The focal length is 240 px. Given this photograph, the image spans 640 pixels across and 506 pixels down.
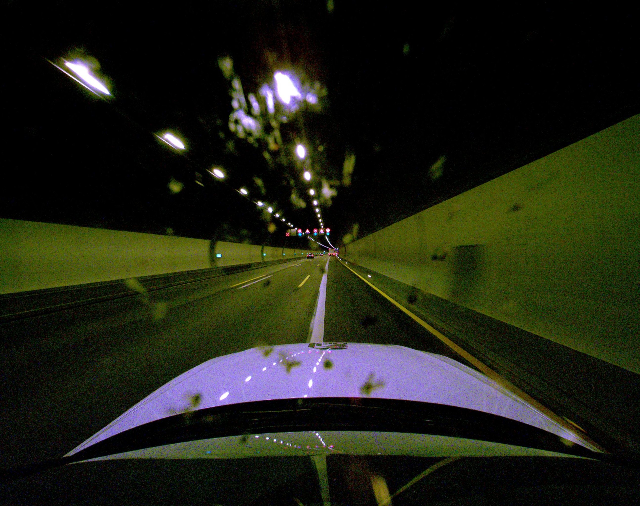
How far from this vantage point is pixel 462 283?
6424 millimetres

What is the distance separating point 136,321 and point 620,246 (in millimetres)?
8405

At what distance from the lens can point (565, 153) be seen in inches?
142

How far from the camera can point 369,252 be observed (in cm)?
2217

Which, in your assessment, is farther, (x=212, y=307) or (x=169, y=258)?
(x=169, y=258)

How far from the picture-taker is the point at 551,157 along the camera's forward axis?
3.83m

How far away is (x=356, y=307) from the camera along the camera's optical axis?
260 inches

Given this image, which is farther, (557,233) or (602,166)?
(557,233)

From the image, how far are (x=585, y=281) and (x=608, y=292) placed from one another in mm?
305

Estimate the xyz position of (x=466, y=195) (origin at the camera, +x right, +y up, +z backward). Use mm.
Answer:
(3682, 1434, -6228)

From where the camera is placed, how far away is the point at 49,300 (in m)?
6.50

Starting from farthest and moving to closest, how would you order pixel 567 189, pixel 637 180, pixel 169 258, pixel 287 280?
pixel 169 258 → pixel 287 280 → pixel 567 189 → pixel 637 180

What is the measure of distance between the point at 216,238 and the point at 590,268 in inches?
1136

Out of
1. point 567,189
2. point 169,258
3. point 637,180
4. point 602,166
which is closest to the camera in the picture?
point 637,180

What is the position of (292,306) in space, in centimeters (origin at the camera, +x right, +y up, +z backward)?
(-90, -153, -675)

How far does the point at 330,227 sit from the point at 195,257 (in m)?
31.3

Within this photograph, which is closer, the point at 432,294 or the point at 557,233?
the point at 557,233

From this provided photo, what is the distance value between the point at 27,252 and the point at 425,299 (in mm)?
16317

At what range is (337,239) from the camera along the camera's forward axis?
67102mm

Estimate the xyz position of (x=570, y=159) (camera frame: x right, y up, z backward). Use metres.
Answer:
(3.65, 1.34, -3.55)

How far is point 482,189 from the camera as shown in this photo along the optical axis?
5521mm

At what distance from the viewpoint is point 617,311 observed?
3008 millimetres

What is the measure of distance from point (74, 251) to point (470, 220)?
58.3ft
